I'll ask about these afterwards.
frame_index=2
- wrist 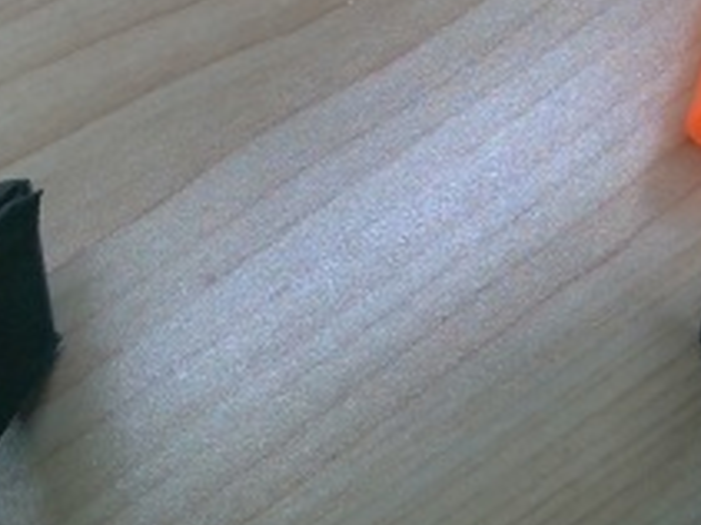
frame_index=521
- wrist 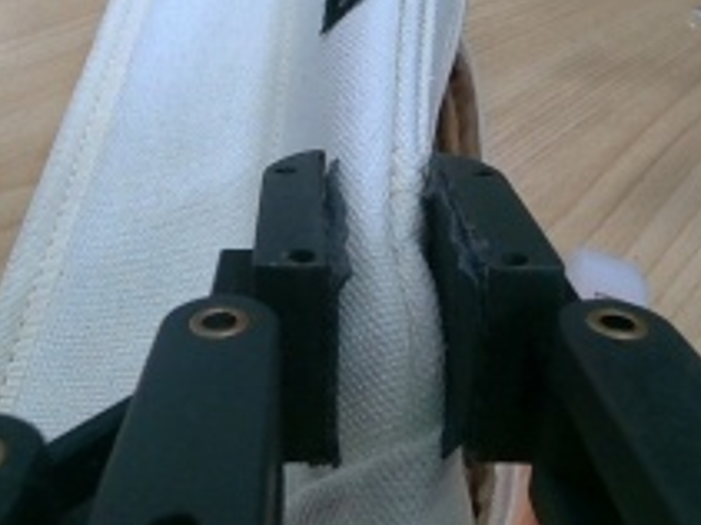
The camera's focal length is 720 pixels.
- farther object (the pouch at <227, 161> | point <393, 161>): The pouch at <227, 161>.
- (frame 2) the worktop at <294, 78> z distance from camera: 114 mm.
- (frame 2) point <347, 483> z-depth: 93 mm.
